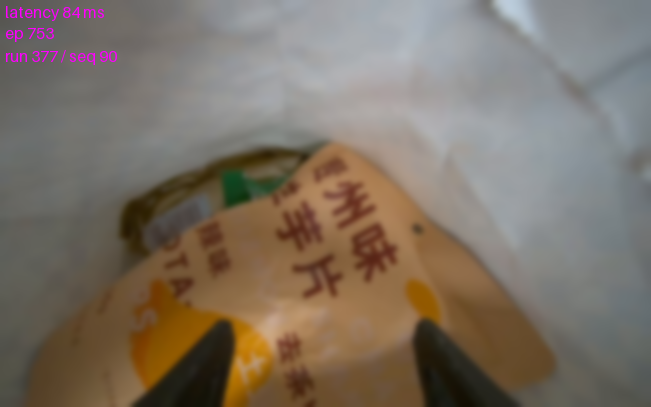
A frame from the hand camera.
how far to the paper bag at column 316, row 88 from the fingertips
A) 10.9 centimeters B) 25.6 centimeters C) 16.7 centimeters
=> A) 10.9 centimeters
